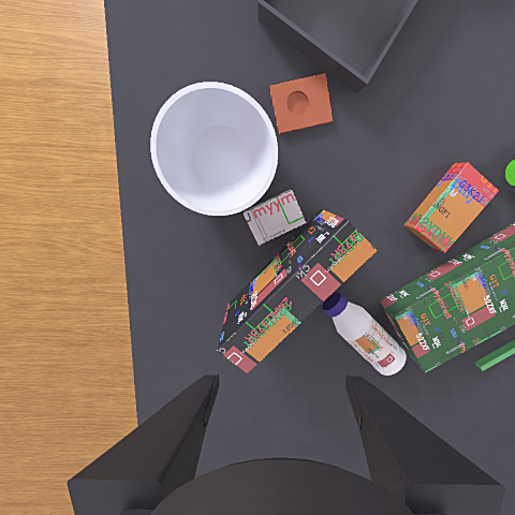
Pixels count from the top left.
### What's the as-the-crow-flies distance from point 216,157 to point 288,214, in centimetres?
10

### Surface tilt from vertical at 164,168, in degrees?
11

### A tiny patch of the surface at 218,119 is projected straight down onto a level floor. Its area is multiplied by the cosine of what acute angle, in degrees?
46

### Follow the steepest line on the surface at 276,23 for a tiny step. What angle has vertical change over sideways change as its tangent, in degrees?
89

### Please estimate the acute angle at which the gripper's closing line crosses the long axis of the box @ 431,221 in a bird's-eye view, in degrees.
54

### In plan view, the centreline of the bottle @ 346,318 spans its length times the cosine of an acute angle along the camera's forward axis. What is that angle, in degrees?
45

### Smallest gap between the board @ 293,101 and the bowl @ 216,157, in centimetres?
2

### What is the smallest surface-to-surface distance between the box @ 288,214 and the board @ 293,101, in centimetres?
6

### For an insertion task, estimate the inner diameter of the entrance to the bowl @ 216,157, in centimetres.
11

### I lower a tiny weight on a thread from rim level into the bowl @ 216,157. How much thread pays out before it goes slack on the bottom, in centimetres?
5

